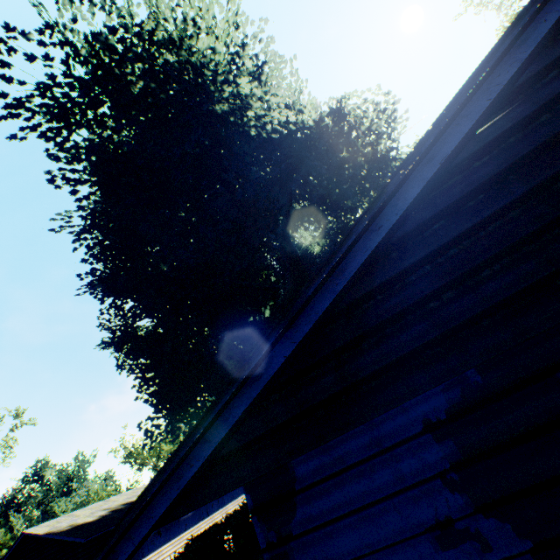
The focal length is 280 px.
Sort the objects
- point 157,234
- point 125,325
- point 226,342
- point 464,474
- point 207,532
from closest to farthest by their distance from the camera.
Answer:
point 464,474
point 207,532
point 157,234
point 226,342
point 125,325

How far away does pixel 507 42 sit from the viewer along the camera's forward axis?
193 cm

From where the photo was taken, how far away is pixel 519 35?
1.95 metres

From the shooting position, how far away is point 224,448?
265 centimetres

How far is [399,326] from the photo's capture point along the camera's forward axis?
227cm

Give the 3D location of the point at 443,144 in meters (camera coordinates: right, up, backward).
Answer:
(1.17, 0.97, -2.01)

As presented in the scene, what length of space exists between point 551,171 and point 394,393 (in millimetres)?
2052

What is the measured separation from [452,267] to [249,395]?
1.88m

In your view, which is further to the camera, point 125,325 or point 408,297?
point 125,325

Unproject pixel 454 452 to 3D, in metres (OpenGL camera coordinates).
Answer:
(1.18, -1.17, -1.89)

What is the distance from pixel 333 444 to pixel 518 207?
2328 mm

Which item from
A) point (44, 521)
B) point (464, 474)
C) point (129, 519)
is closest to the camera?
point (464, 474)

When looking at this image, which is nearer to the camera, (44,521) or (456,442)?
(456,442)

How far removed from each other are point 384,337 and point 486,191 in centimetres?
144

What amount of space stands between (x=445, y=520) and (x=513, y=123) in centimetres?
303

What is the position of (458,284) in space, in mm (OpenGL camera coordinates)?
(1387, -37, -2170)

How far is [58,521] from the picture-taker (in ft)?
66.5

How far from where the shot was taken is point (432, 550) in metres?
1.80

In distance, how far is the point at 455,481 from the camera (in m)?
1.85

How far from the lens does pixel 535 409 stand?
1778 mm

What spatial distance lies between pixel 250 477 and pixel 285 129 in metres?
13.8

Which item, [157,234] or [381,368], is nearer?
[381,368]

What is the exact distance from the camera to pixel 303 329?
2.08m
